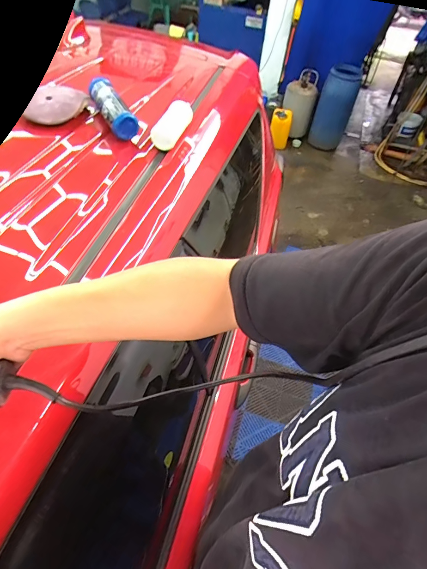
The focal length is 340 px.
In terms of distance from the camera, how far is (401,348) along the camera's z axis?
20.2 centimetres

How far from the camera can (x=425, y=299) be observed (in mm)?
200

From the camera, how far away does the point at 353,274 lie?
25.5cm

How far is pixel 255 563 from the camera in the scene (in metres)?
0.248

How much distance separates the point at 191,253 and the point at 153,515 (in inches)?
25.55

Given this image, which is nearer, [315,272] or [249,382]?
[315,272]

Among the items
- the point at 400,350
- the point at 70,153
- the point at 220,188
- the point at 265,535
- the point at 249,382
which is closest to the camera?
the point at 400,350

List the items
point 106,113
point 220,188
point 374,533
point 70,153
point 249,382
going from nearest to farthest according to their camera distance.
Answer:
point 374,533 < point 106,113 < point 70,153 < point 249,382 < point 220,188

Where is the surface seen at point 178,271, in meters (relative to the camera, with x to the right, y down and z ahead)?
(-0.037, -0.014, 0.357)

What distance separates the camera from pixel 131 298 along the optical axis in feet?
1.129

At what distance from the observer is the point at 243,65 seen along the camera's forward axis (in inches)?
57.04

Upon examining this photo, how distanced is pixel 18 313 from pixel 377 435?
309mm

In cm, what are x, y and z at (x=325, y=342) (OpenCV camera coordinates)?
(9.5, 4.9, 28.6)

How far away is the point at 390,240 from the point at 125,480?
828mm

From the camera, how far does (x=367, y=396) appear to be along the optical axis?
215mm

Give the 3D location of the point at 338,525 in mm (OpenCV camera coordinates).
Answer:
(68, 131, 183)

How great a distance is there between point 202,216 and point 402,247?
2.554 meters

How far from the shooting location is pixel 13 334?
31.8 cm

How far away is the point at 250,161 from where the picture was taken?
9.177 feet

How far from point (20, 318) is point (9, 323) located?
10 millimetres

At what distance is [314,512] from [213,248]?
2.732m

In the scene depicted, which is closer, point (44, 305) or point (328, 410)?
point (328, 410)

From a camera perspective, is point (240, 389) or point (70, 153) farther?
point (240, 389)
